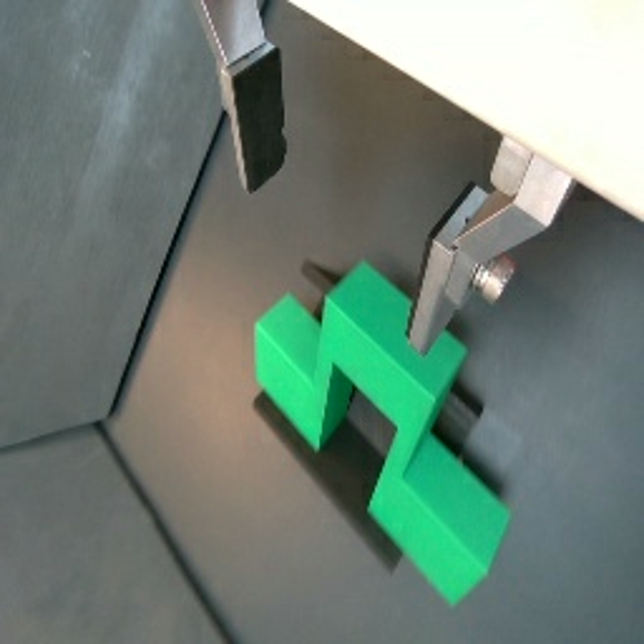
**Question:** Give an estimate of the distance between the spot at pixel [18, 197] and the spot at pixel [599, 418]. Answer in centimeters. No need to be exact.
**Answer:** Around 43 centimetres.

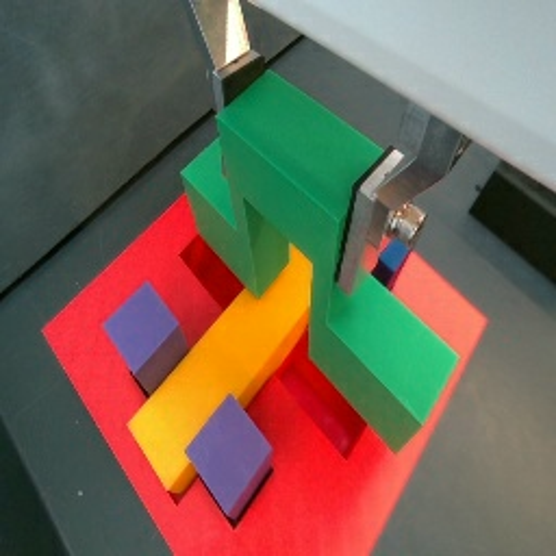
**Question:** Give an estimate of the distance between the spot at pixel [468, 237] and the spot at pixel [361, 424]. Answer in centimeters. No need to be exact.
**Answer:** Around 20 centimetres.

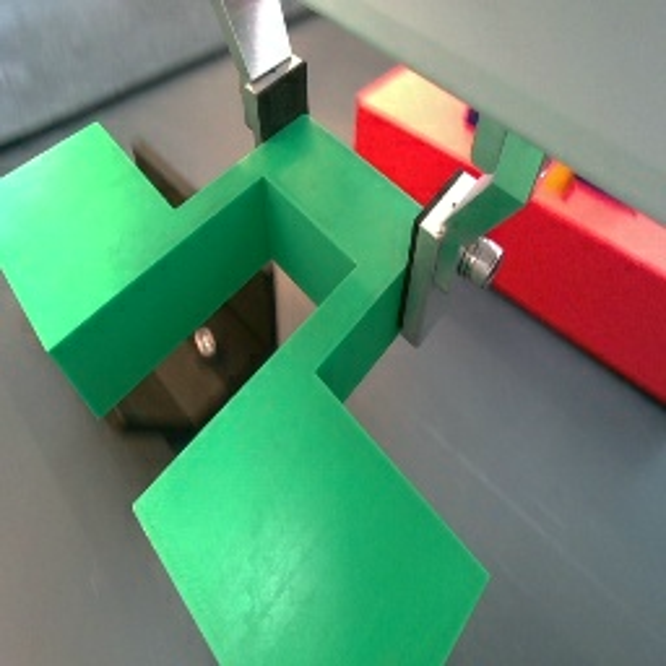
**Question:** Give an estimate of the distance between the spot at pixel [188, 396] and the spot at pixel [407, 256]. Answer in centimeters. No need to be exact.
**Answer:** Around 13 centimetres.

